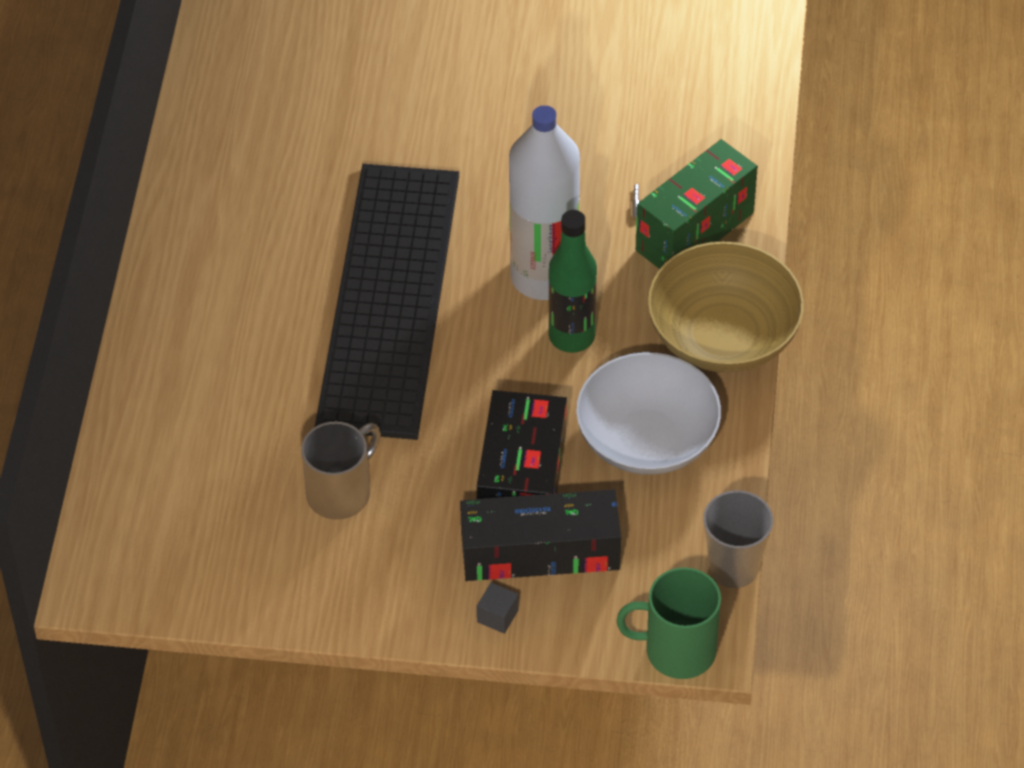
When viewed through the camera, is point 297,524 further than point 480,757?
No

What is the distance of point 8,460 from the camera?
12.331 feet

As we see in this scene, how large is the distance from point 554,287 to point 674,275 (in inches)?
7.57

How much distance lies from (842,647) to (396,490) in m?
0.943

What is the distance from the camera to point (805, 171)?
205.46 inches

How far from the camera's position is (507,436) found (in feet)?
13.047

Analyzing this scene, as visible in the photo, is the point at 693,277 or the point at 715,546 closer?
the point at 715,546

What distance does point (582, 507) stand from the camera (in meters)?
3.909

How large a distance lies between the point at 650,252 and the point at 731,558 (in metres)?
0.523

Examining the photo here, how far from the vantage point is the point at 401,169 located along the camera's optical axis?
14.130ft

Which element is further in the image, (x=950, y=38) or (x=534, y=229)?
(x=950, y=38)

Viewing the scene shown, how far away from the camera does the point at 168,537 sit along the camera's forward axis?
3.975m

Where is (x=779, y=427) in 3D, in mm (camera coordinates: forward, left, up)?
(4916, -405, -66)

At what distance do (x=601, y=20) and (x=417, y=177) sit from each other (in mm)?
387

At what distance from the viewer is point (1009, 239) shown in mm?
5132

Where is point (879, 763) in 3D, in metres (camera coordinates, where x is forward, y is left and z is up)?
(4.567, -0.517, -0.533)

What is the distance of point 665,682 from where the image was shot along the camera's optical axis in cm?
384.7
